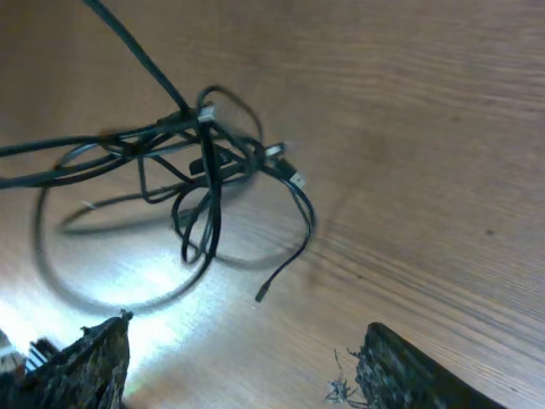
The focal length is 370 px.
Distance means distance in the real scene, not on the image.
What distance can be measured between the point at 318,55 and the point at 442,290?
0.24 m

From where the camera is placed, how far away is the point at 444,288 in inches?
12.08

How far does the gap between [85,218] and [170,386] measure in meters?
0.28

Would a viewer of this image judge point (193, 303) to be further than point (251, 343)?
Yes

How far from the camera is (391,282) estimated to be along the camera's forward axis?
32.7cm

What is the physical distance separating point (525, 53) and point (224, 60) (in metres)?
0.28

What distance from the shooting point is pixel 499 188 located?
28.7cm

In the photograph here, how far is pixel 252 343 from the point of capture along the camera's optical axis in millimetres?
401

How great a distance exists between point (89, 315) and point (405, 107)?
522 mm

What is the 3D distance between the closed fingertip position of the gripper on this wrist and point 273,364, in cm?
32.3

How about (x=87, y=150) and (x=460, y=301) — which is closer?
(x=460, y=301)

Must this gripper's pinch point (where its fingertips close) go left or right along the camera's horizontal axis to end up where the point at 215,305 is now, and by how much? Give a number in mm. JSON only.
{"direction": "left", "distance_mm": 61}

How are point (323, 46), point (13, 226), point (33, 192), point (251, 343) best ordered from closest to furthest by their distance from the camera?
point (323, 46) → point (251, 343) → point (33, 192) → point (13, 226)

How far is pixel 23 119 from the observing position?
632 millimetres

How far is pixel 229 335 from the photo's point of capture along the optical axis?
1.363ft

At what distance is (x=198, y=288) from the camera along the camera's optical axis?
1.433 feet

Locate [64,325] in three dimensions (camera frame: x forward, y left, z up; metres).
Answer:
(0.583, 0.343, -0.200)

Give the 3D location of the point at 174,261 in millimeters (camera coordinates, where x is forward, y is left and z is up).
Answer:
(455, 124, -72)

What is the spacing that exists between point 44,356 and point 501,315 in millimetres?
656

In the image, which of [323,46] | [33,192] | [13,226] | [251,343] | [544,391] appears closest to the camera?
[544,391]

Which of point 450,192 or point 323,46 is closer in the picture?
point 450,192

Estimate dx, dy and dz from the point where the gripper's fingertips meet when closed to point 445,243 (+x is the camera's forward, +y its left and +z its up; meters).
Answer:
(0.211, -0.145, 0.003)

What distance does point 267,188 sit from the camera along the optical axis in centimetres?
38.6

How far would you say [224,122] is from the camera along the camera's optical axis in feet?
1.35

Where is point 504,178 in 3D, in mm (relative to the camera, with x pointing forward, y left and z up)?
(285, -173, 19)

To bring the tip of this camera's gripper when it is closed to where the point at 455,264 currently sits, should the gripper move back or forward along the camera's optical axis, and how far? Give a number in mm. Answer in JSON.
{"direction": "forward", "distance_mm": 208}
